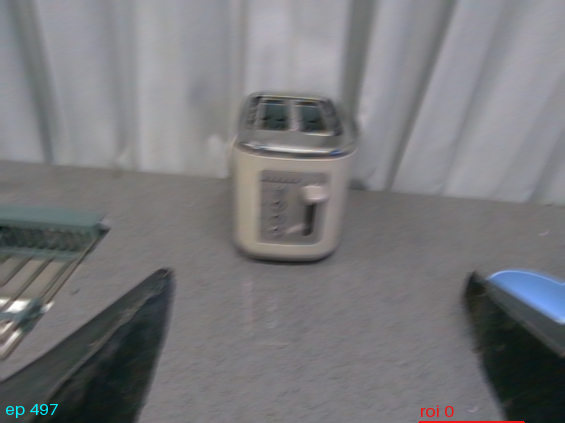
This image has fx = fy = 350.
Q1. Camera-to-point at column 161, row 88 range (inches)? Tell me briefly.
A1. 25.1 in from the camera.

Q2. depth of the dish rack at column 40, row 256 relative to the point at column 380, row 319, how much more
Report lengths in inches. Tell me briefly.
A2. Something like 5.9 in.

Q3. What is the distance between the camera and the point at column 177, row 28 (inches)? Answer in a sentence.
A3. That's 22.5 in.

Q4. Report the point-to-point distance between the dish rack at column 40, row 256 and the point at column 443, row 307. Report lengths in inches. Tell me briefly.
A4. Roughly 24.8 in in a straight line.

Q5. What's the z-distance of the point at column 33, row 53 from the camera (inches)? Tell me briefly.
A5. About 24.8 in from the camera.

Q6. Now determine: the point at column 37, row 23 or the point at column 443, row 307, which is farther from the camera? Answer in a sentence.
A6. I think the point at column 37, row 23.

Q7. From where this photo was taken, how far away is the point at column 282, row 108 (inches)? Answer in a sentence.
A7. It's about 21.6 in away.

